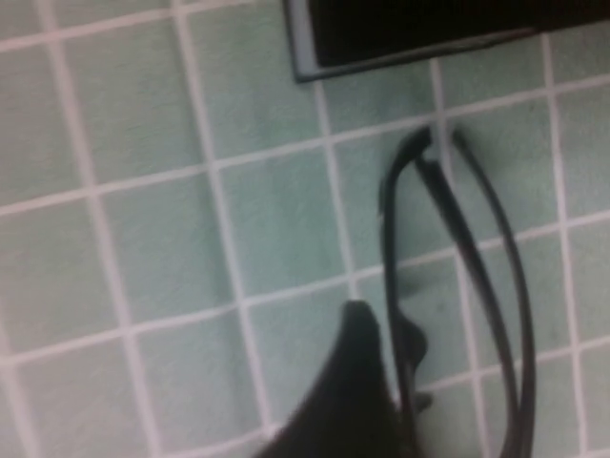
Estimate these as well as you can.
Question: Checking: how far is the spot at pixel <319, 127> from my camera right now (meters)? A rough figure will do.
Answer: approx. 0.20 m

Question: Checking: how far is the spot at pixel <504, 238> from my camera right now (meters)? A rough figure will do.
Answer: approx. 0.21 m

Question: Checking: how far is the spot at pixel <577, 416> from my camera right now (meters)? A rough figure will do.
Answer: approx. 0.23 m

